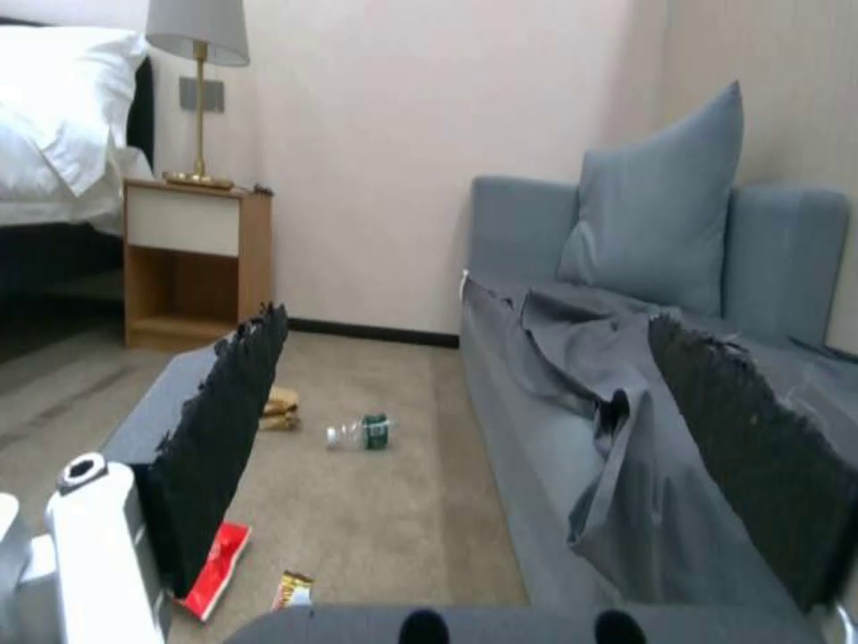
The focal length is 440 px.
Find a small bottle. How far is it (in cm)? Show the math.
Location: (367, 432)
Endpoints: (326, 432), (389, 432)
Size in pixels = 389 - 326 = 63 px
Real size: about 15.4 cm
Depth = focal length * real size / size in pixels = 440 * 15.4 / 63 = 107.6 cm
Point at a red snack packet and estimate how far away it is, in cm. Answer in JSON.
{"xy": [233, 538], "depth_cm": 72.4}
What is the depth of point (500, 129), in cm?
182.8
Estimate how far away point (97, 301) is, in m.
1.851
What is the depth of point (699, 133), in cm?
120.9
